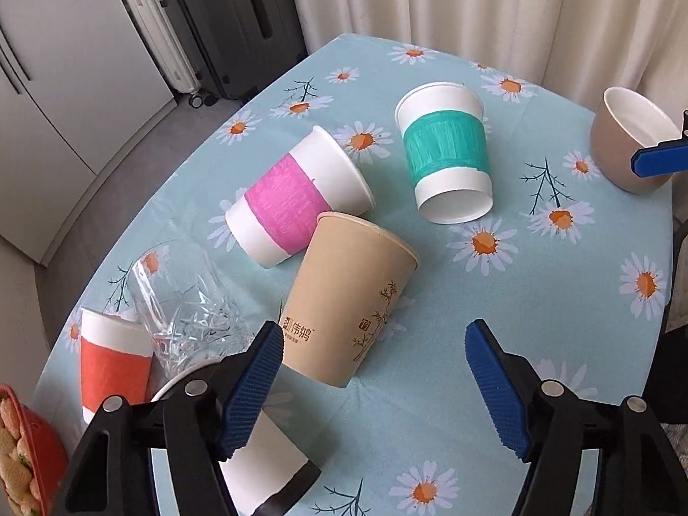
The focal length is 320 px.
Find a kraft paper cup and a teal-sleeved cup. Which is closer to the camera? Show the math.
Kraft paper cup: at (351, 300), depth ≈ 16.3 cm
Teal-sleeved cup: at (447, 158), depth ≈ 19.9 cm
Comparison: 16.3 < 19.9
Closer to the camera: kraft paper cup
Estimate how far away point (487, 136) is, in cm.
28.4
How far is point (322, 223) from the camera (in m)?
0.179
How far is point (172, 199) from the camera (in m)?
0.288
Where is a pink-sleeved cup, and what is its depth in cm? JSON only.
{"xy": [297, 205], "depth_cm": 19.2}
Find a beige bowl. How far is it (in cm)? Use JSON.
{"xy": [631, 142], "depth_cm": 18.8}
